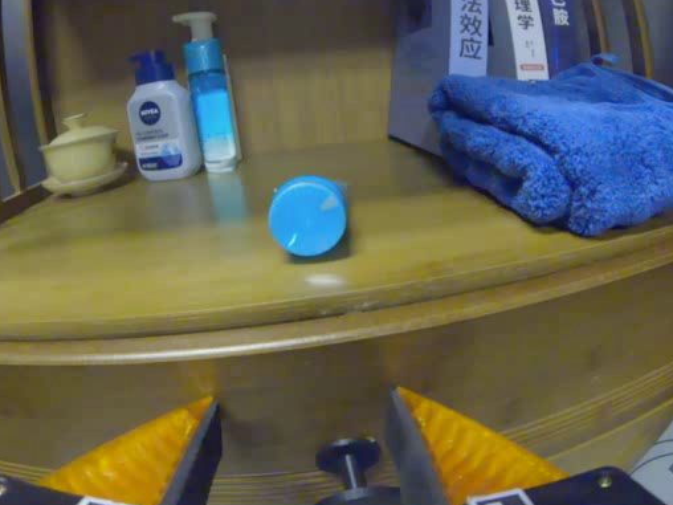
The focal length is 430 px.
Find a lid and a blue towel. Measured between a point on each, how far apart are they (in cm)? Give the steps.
Lid: at (309, 202), depth: about 17.2 cm
Blue towel: at (591, 146), depth: about 15.1 cm
Offset in the image plane: about 12.3 cm
Depth offset = 17.2 - 15.1 = 2.1 cm
Distance = sqrt(offset in the image plane^2 + depth offset^2) = sqrt(12.3^2 + 2.1^2) = 12.5 cm
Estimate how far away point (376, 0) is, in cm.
42.8
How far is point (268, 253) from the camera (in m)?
0.188
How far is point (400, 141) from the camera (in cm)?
46.0
